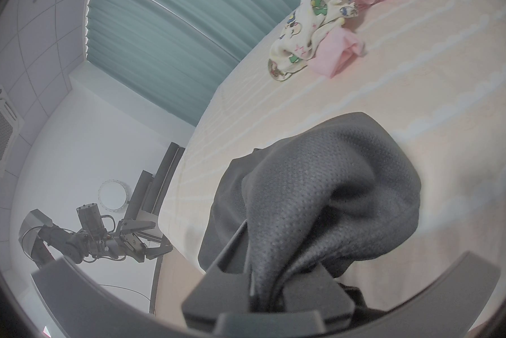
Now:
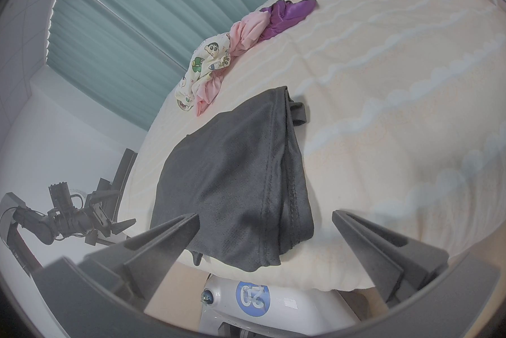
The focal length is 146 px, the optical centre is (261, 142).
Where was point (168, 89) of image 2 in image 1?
[219, 83]
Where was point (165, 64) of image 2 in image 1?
[216, 56]
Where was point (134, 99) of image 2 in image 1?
[183, 93]
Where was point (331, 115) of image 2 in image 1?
out of view
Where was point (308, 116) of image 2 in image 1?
out of view
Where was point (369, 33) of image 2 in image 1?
out of view
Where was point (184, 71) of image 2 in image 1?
[237, 63]
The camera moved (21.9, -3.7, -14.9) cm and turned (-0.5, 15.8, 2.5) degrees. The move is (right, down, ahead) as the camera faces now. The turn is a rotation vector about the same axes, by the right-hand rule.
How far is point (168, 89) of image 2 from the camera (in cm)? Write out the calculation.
In image 1: (219, 83)
Lens distortion: too large to triangulate
Depth ≈ 174.2 cm
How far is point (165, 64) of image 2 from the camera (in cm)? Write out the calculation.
In image 1: (216, 56)
Lens distortion: too large to triangulate
Depth ≈ 145.4 cm
